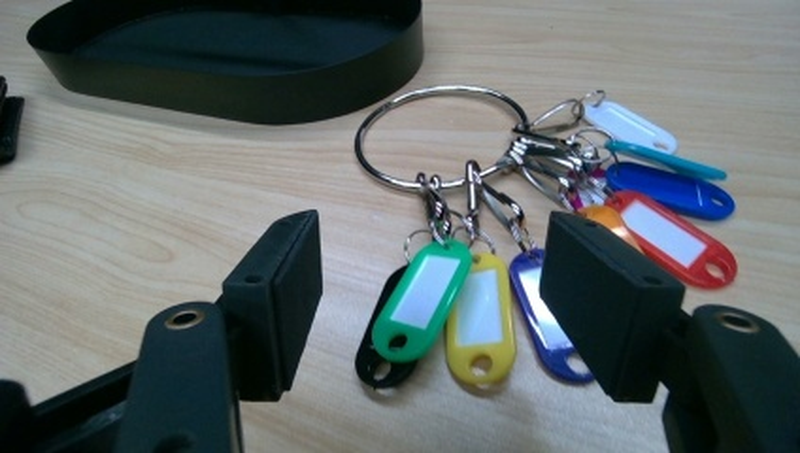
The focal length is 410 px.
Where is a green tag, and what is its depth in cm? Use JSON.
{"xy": [410, 323], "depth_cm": 12.6}
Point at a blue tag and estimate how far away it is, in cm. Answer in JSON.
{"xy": [687, 193], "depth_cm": 16.0}
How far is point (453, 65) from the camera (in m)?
0.259
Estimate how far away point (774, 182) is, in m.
0.168
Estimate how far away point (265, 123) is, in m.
0.230
